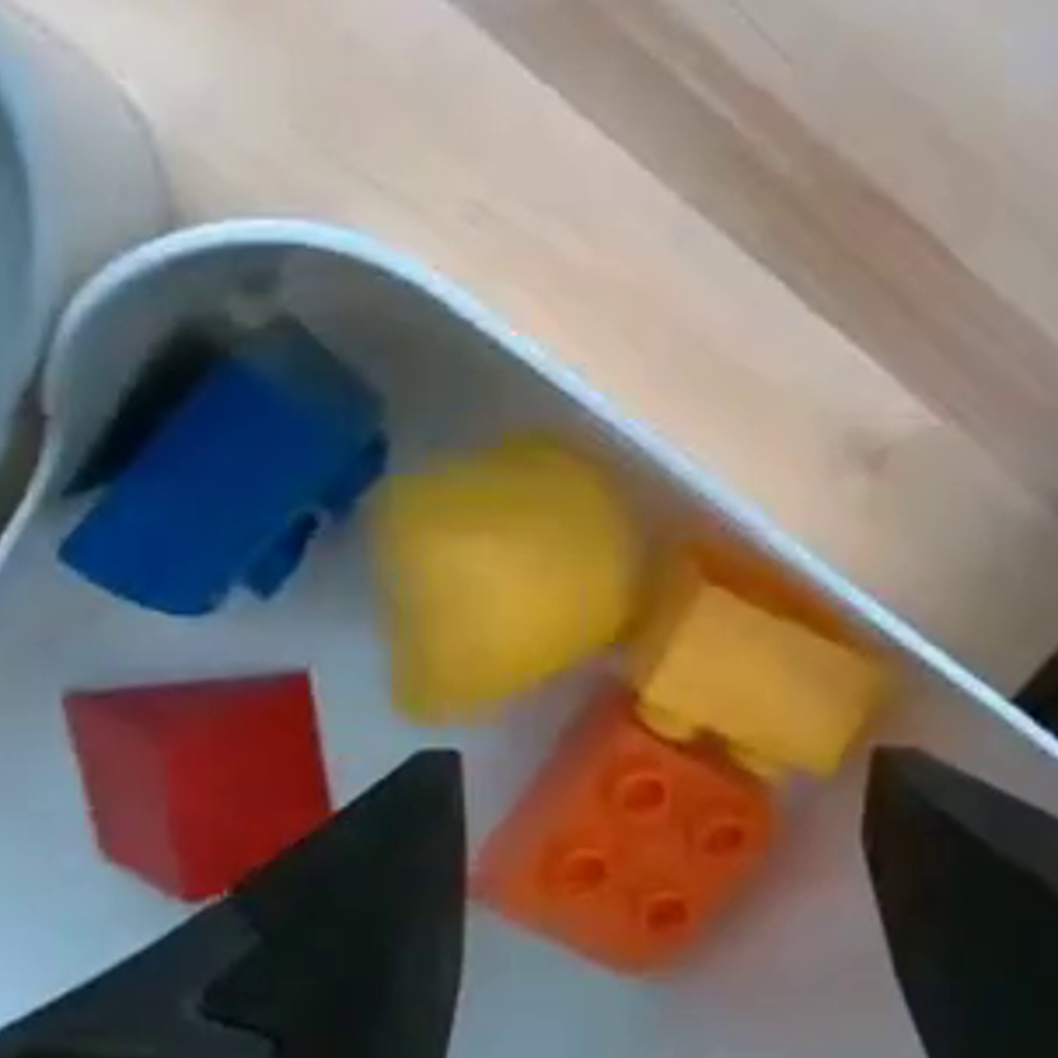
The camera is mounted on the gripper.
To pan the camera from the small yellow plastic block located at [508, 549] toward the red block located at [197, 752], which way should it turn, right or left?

Left.

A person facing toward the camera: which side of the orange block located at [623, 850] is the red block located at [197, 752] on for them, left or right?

Right.

